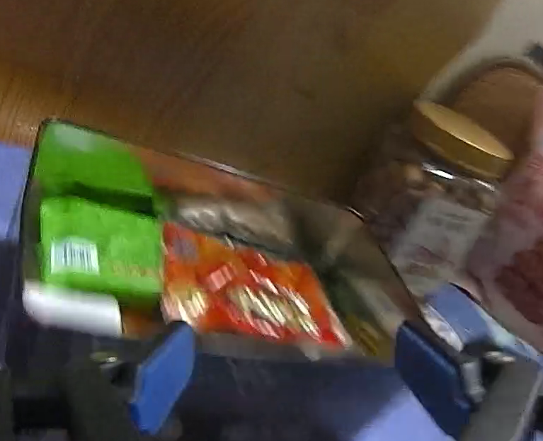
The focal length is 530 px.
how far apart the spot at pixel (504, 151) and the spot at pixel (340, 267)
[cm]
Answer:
18.4 centimeters.
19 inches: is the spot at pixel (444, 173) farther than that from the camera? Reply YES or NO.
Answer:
NO.
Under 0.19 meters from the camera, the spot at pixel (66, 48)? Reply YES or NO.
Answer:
NO.
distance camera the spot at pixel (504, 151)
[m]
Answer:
0.397 meters.
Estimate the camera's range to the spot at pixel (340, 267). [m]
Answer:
0.323 meters.
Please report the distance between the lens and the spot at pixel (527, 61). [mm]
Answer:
442 millimeters.
